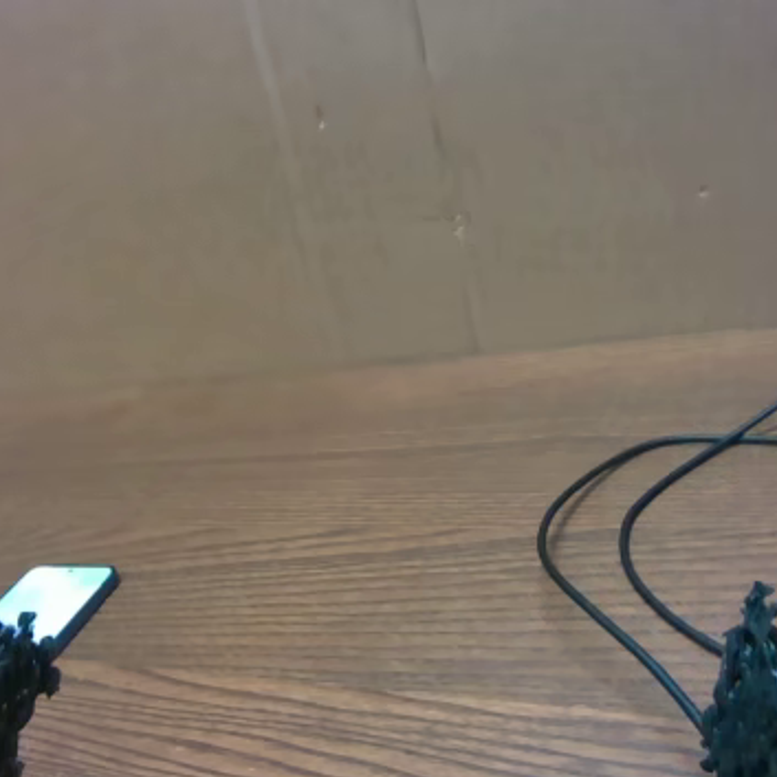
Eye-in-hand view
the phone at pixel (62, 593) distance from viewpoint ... 0.448m.
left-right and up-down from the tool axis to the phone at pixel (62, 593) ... 0.203m to the left / 0.230m down.
